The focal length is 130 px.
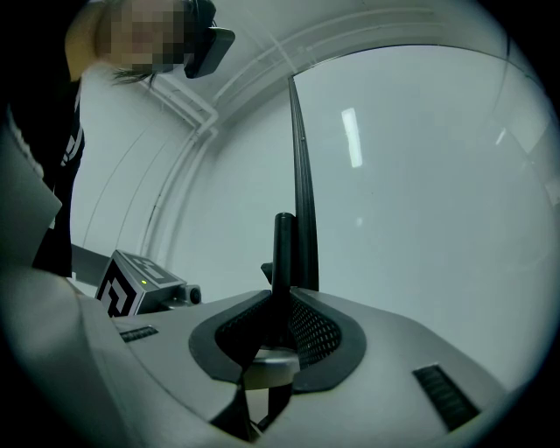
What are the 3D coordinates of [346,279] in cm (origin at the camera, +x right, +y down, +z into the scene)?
(21.9, 19.2, 40.8)

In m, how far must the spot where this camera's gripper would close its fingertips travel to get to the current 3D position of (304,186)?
0.096

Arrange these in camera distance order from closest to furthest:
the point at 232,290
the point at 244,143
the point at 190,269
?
the point at 232,290 < the point at 190,269 < the point at 244,143

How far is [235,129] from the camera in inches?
65.52

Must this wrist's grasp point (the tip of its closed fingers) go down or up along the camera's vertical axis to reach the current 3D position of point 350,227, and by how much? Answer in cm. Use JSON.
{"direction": "up", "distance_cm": 4.0}

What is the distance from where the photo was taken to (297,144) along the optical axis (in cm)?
14.4

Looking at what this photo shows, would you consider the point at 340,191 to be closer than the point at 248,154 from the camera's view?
Yes

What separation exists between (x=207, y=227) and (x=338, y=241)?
3.460 ft

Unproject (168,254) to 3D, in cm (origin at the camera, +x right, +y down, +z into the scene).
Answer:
(-109.7, 29.8, 103.6)

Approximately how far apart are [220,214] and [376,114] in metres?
1.254

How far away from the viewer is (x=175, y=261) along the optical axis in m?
1.101

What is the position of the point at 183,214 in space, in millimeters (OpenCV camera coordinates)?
(-1050, -93, 1223)

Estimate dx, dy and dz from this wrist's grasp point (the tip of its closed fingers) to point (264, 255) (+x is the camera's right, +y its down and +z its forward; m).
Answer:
(-0.078, 0.105, 0.540)

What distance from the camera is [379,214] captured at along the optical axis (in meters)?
0.404

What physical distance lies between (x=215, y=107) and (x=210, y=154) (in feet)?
2.514

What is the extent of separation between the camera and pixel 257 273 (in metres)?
0.632

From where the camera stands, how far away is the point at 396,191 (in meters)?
0.383

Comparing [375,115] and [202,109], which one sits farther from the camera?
[202,109]

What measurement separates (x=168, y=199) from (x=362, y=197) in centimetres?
162.6

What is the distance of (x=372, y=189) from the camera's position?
0.440 m

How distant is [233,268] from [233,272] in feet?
0.085

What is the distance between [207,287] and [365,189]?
1111 mm

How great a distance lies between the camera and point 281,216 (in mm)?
118

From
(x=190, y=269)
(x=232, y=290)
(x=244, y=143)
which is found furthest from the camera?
(x=244, y=143)

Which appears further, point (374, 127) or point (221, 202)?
point (221, 202)

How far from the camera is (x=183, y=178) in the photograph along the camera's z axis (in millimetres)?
1268

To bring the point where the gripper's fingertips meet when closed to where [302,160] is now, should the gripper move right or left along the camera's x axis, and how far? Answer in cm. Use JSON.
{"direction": "right", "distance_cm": 2.9}
